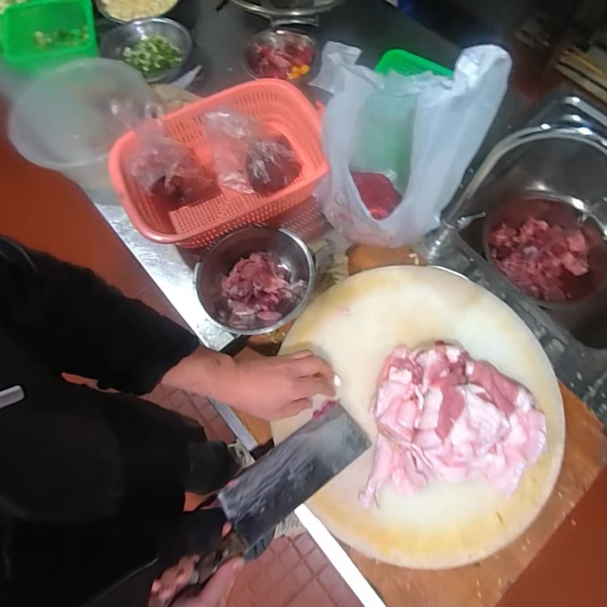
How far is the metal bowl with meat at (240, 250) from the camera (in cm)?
59.9
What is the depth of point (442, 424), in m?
0.469
